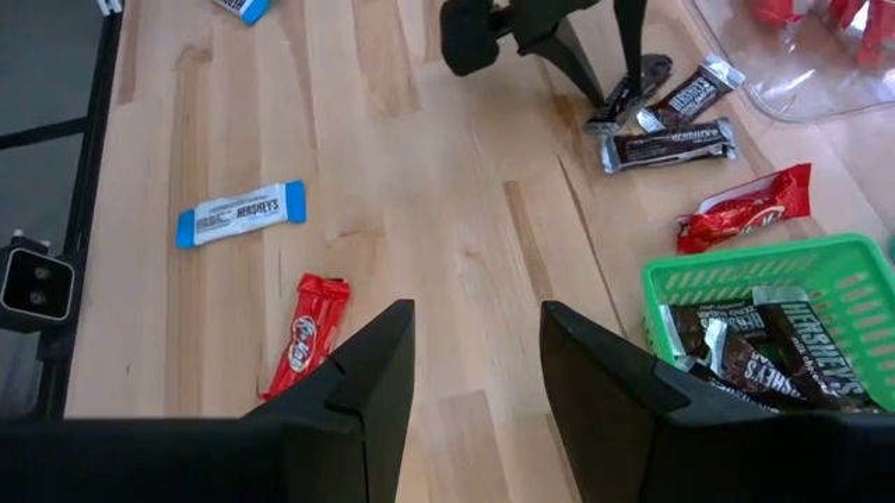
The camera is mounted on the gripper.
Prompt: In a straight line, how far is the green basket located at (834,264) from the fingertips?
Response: 22.7 cm.

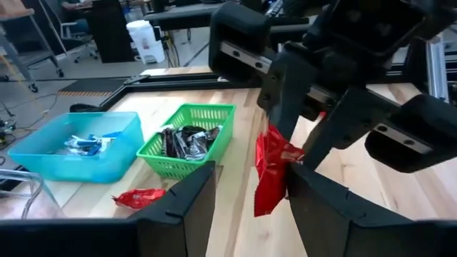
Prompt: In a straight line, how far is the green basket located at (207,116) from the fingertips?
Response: 33.5 cm.

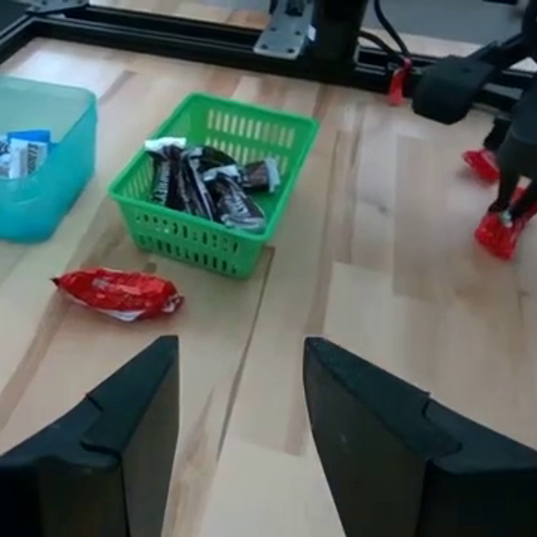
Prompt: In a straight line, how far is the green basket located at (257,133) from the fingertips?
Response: 32.8 cm.

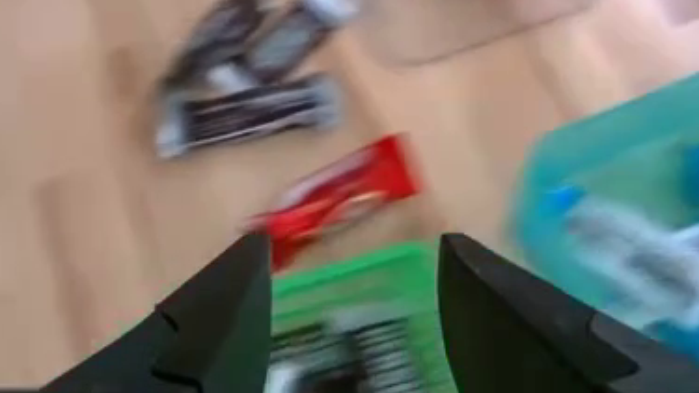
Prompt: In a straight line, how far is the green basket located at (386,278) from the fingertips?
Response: 13.8 cm.

